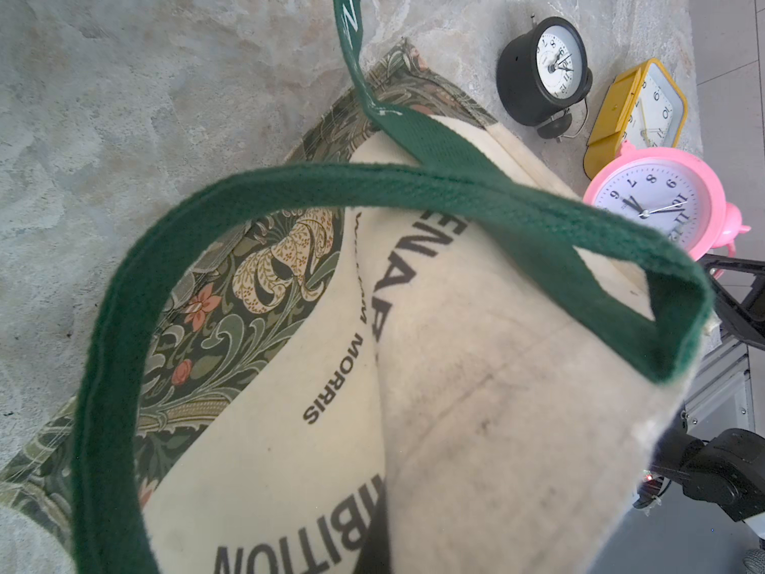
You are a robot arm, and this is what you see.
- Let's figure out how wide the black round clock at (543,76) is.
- 4.0 inches.
